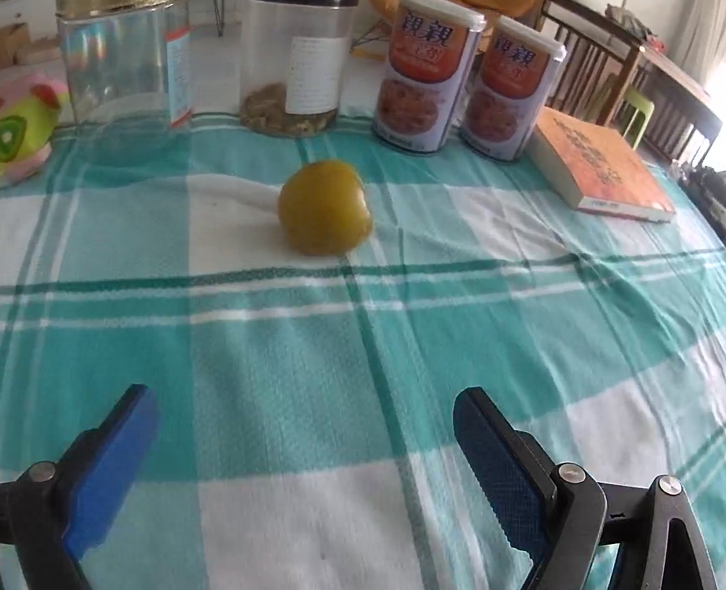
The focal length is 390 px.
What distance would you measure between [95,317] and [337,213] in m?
0.125

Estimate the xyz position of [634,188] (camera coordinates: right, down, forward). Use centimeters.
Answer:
(29.3, -10.6, 33.5)

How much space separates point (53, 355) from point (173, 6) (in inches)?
8.12

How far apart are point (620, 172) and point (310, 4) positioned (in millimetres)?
347

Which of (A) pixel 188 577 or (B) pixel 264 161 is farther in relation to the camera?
(B) pixel 264 161

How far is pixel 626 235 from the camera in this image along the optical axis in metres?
0.310

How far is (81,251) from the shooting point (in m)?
0.170

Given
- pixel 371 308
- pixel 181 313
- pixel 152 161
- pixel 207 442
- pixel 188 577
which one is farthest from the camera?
pixel 152 161

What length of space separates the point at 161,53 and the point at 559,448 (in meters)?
0.313

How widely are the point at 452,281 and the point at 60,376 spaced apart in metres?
0.204

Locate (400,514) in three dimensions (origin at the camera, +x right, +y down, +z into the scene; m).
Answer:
(0.017, 0.085, 0.136)

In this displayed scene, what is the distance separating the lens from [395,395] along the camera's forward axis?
0.550 ft

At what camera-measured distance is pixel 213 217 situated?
8.07 inches

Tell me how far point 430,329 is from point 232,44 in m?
2.057

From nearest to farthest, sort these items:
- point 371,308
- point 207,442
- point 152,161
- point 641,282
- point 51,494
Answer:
point 51,494, point 207,442, point 371,308, point 152,161, point 641,282

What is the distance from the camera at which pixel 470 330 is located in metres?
0.200

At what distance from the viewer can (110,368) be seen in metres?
0.141

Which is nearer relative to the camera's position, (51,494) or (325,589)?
(51,494)

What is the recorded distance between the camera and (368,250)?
21.7cm

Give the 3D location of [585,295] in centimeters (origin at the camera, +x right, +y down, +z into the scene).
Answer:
(15.4, 0.2, 24.1)

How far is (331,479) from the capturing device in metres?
0.140

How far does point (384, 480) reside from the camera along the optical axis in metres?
0.144

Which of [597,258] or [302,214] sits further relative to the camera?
[597,258]
